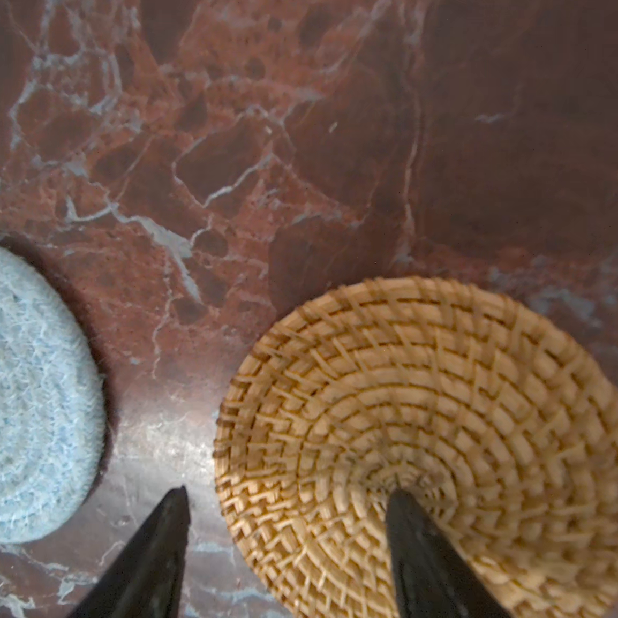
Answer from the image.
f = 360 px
> What distance lies between the rattan coaster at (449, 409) and the tips of the gripper?
[a] 10.8 cm
[b] 4.9 cm
[b]
